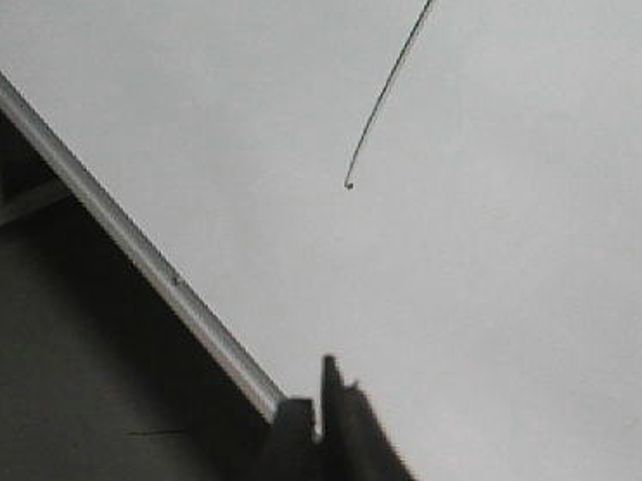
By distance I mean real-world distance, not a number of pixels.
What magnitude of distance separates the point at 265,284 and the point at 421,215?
3.95 inches

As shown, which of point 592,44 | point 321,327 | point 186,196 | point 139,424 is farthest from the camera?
point 139,424

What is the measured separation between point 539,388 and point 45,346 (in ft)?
3.280

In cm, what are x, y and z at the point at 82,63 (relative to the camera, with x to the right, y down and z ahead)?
(-15.1, -11.2, 53.6)

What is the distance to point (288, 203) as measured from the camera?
451 millimetres

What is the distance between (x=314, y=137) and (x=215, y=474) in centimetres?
82.9

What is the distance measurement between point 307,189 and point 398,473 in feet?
1.176

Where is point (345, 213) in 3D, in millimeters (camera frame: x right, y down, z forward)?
(12, -14, 432)

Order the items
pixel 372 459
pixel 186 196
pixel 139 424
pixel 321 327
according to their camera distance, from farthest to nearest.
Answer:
pixel 139 424
pixel 186 196
pixel 321 327
pixel 372 459

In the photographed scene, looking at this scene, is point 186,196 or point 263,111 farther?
point 186,196

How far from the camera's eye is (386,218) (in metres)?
0.419

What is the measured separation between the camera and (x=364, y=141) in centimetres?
42.6

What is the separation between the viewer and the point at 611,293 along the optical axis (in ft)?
1.176

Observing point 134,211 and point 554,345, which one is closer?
point 554,345

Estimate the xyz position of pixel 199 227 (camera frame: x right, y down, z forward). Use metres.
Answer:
(-0.069, -0.007, 0.485)

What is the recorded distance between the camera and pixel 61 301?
128.9 cm

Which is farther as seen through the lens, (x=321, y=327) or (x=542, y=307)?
(x=321, y=327)

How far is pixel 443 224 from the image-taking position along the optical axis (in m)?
0.401

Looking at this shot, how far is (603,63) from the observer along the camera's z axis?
0.359m

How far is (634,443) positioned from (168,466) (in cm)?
90.6

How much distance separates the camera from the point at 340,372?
416mm

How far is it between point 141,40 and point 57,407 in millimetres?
808

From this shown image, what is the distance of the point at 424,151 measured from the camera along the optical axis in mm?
407
